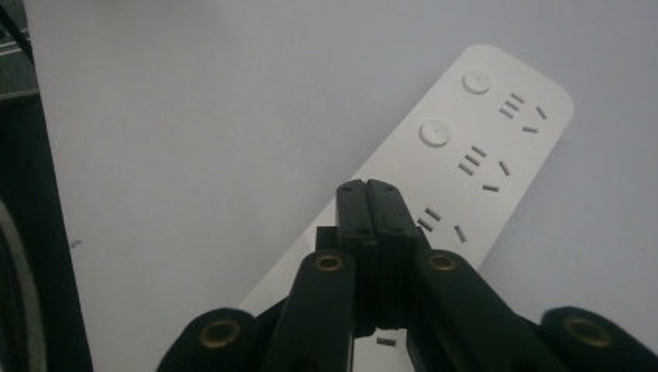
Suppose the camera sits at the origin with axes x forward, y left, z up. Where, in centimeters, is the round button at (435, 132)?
[16.8, -5.3, 2.7]
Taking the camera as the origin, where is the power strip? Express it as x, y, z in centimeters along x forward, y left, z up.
[16.6, -6.6, 1.5]
